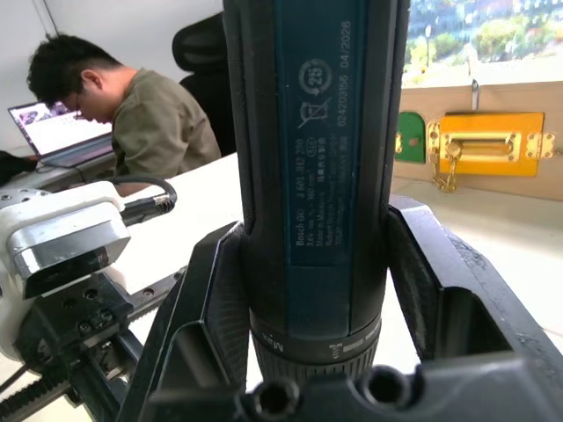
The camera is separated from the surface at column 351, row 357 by 8.7cm.
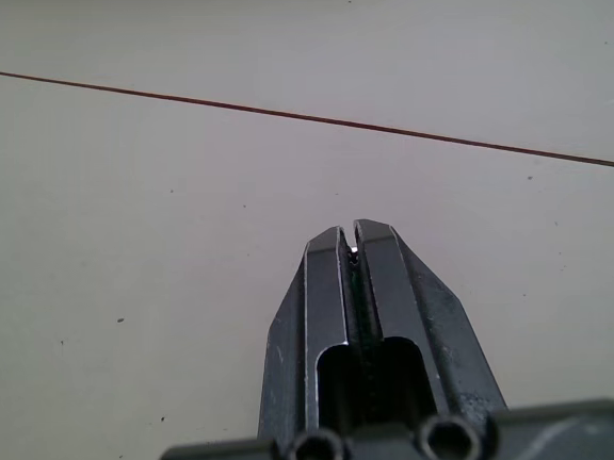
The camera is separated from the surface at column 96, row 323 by 11.9cm.
